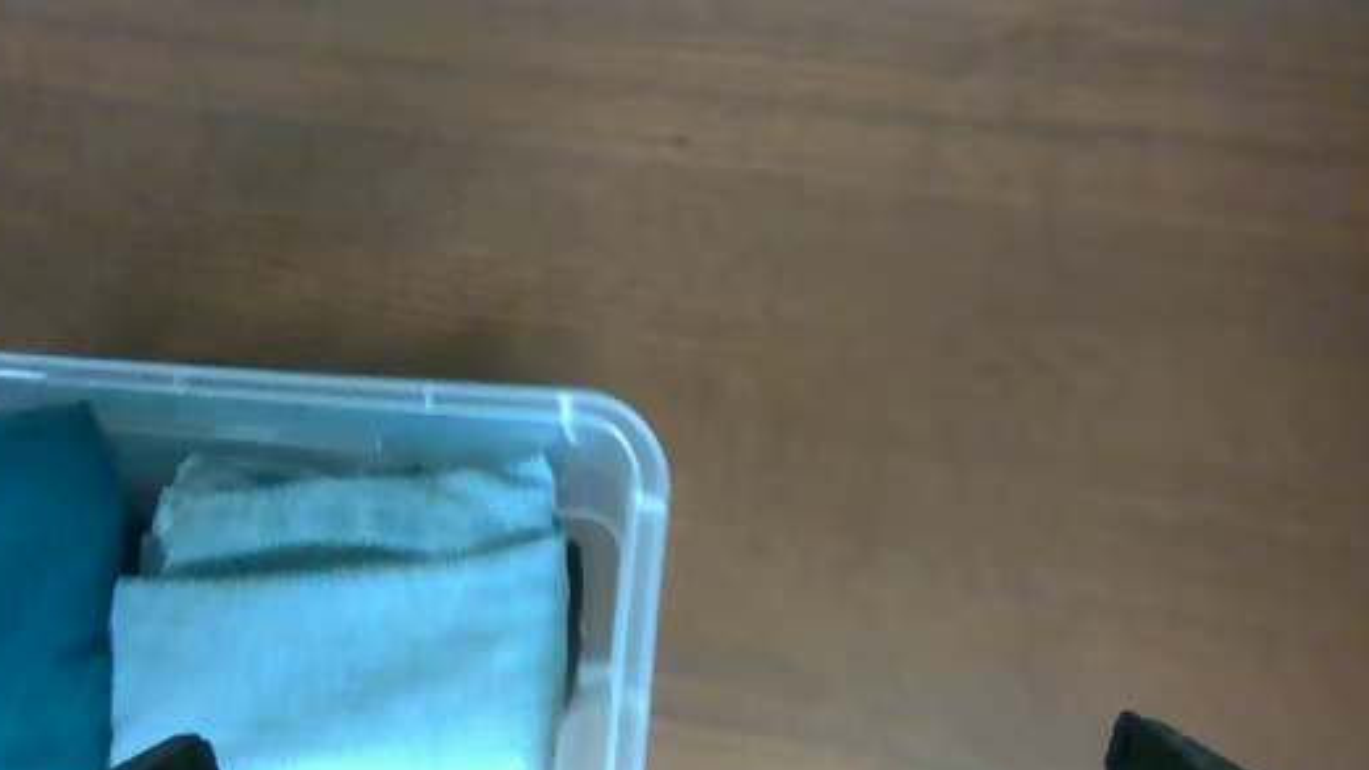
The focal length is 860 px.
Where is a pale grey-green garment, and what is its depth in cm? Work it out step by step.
Location: (340, 629)
Edges: (114, 699), (561, 703)
Span in the image = √((561 − 114)² + (703 − 699)²) = 447 px
Real span ≈ 13.9 cm
Distance = focal length × real span / span in the image = 860 × 13.9 / 447 = 26.7 cm
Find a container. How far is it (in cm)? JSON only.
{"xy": [177, 408], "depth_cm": 26.8}
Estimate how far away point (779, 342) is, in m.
0.406
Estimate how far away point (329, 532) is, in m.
0.267
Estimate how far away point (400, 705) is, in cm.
26.6
